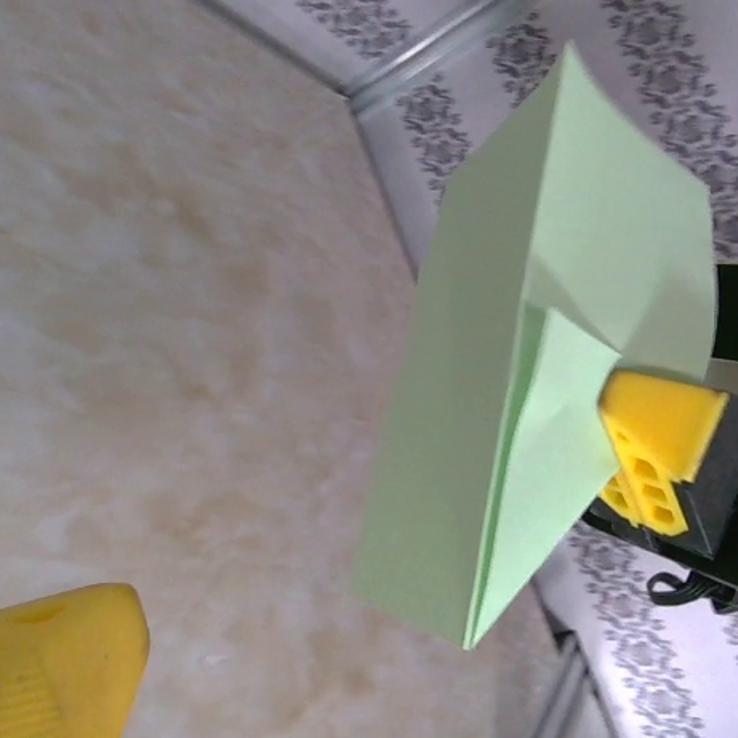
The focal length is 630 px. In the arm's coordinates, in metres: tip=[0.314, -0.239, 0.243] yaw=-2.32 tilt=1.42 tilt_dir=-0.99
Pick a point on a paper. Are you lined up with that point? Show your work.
Paper: at (570, 264)
Where the gripper would land if it went straight down: left of the image
Offset right in the image ≈ 0.034 m
Offset up in the image ≈ 0.130 m
Image right, in the arm's axes = (cos(yaw), sin(yaw)) = (cos(-2.32), sin(-2.32)) = (-0.681, -0.732)
Image up, in the arm's axes = (-sin(yaw), cos(yaw)) = (0.732, -0.681)
Move = offset right × image right + offset up × image up = 0.034 × (-0.681, -0.732) + 0.130 × (0.732, -0.681) = (0.072, -0.113) m
Goal = tip + move = (0.314, -0.239) + (0.072, -0.113) = (0.386, -0.352) m
Length of the move = √(0.072² + (-0.113)²) = 0.134 m
Lined up (within 0.02 m)? 0.134 ≥ 0.02, so no
